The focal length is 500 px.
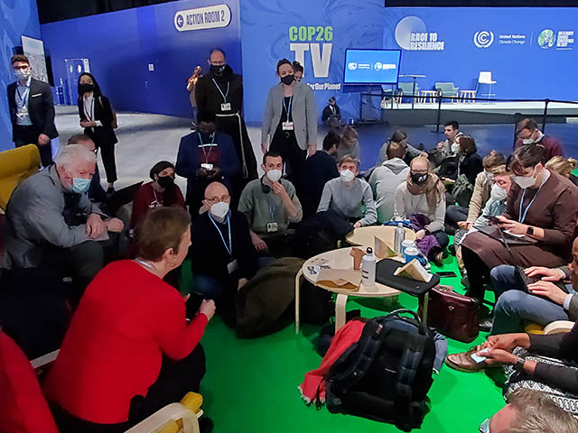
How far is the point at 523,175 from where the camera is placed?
3.41m

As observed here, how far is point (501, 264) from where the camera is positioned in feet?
11.0

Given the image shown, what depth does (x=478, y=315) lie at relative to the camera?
11.1 ft

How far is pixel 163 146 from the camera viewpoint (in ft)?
31.8

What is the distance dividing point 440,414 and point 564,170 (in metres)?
2.79

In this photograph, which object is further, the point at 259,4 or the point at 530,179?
the point at 259,4

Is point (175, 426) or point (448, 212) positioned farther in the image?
point (448, 212)

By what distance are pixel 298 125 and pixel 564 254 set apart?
2.93 metres

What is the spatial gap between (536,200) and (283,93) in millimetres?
2801

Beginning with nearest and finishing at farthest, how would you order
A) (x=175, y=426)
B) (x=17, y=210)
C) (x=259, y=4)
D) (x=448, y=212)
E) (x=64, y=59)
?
(x=175, y=426), (x=17, y=210), (x=448, y=212), (x=259, y=4), (x=64, y=59)

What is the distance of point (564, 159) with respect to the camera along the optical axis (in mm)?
4545

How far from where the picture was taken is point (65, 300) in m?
2.93

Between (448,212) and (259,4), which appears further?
(259,4)

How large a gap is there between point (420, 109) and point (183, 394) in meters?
11.4

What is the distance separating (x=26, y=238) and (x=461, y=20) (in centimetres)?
1291

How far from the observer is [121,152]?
30.8 feet

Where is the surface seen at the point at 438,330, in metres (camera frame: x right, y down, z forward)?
(1.05, 0.80, 3.44)

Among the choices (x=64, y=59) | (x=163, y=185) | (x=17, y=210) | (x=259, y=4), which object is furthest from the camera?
(x=64, y=59)

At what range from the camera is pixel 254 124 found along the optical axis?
1018cm

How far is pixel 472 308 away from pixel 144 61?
10494 mm

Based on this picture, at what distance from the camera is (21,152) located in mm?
3647

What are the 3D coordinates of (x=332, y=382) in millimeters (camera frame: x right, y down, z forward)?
(240, 901, 2689)

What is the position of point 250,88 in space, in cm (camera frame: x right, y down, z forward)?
(-74, -250, 989)
